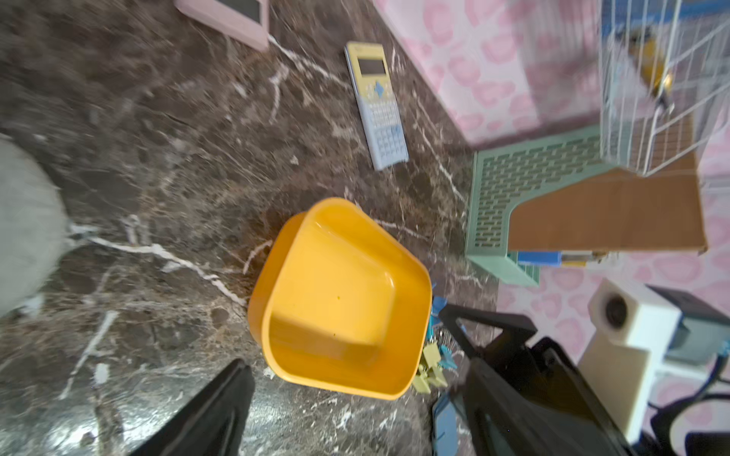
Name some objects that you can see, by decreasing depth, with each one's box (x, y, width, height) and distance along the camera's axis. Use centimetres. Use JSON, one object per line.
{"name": "green plastic basket", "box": [465, 125, 149, 161], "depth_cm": 61.3}
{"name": "yellow plastic block", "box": [423, 343, 18, 25], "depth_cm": 45.1}
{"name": "yellow plastic block", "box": [428, 366, 20, 21], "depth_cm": 44.8}
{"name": "yellow plastic block", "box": [412, 375, 19, 19], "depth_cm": 44.1}
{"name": "yellow and white calculator", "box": [345, 42, 63, 129], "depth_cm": 38.4}
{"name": "yellow plastic container", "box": [248, 198, 184, 202], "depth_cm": 33.7}

